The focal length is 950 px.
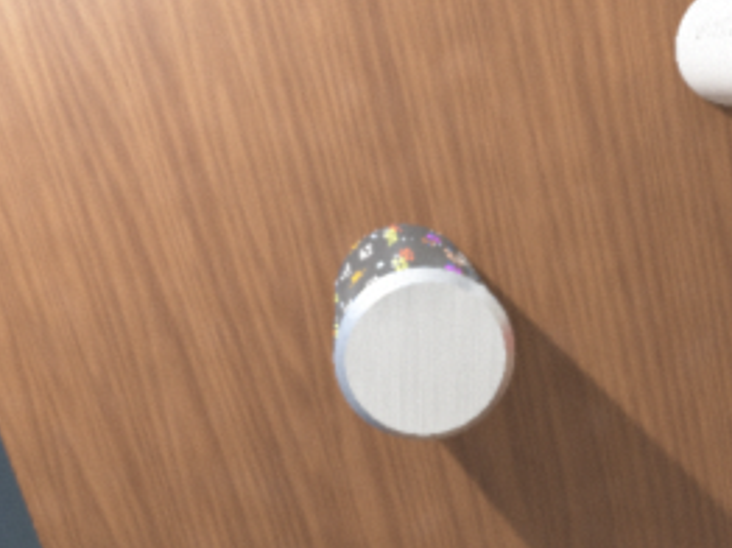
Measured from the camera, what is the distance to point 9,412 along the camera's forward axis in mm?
474

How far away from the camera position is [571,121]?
457 millimetres

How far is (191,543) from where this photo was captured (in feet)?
1.609

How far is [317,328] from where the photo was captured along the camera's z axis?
47.1cm

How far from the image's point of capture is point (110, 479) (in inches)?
19.00

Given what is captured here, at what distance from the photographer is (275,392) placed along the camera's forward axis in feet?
1.563

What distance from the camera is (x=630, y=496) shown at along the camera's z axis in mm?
492

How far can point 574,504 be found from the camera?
1.615 ft

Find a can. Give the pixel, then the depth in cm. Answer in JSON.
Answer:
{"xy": [417, 336], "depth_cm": 34.7}
